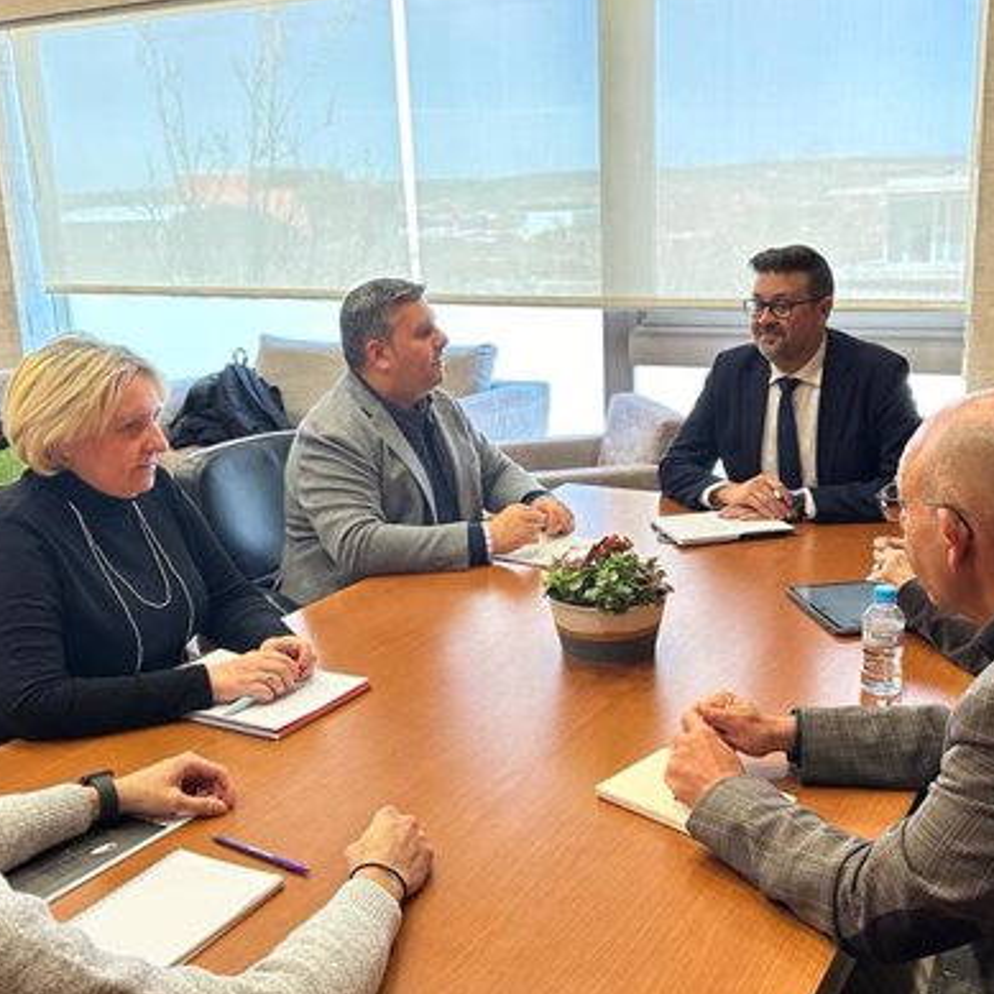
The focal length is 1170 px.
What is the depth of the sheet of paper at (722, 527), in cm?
254.7
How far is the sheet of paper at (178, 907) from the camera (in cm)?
118.7
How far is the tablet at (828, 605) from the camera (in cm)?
204.8
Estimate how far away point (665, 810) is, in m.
1.41
